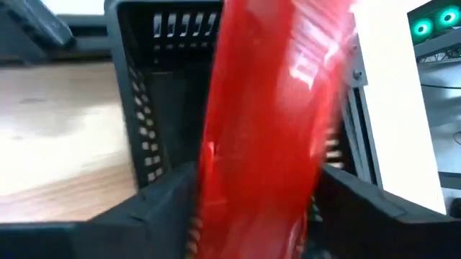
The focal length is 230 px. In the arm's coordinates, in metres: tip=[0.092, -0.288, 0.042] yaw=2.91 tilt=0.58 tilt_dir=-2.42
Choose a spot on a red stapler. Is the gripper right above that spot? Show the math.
Red stapler: pixel (266, 94)
Where the gripper would land: (257, 169)
Gap right in the picture ≈ -0.012 m (as if seen from straight overhead; perspective puts the point's pixel right of the landing spot)
Gap up in the picture ≈ 0.027 m
Picture right, in the arm's axes = (cos(yaw), sin(yaw)) = (cos(2.91), sin(2.91)) = (-0.973, 0.230)
Picture up, in the arm's axes = (-sin(yaw), cos(yaw)) = (-0.230, -0.973)
Move = gap right × picture right + gap up × picture up = -0.012 × (-0.973, 0.230) + 0.027 × (-0.230, -0.973) = (0.005, -0.029) m
Target = tip + move = (0.092, -0.288) + (0.005, -0.029) = (0.097, -0.317) m
Length of the move = √(0.005² + (-0.029)²) = 0.029 m
Lined up (within 0.02 m)? 0.029 ≥ 0.02, so no
